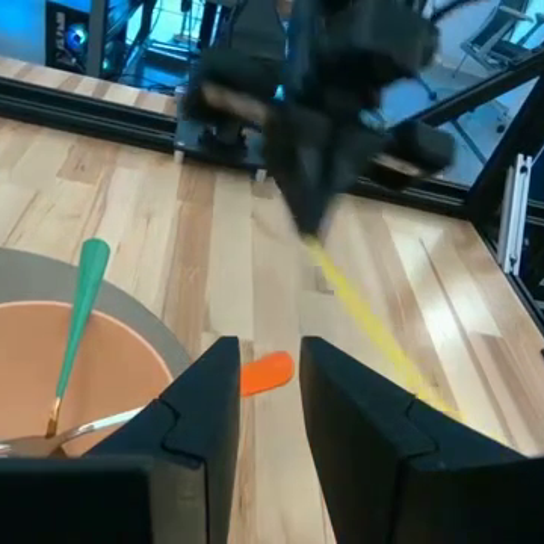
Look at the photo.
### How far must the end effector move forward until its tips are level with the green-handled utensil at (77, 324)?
~6.5 inches

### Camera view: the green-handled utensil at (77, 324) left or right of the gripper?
Left

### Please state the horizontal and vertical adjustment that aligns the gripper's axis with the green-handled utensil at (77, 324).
Left by 3.9 inches / down by 2.7 inches

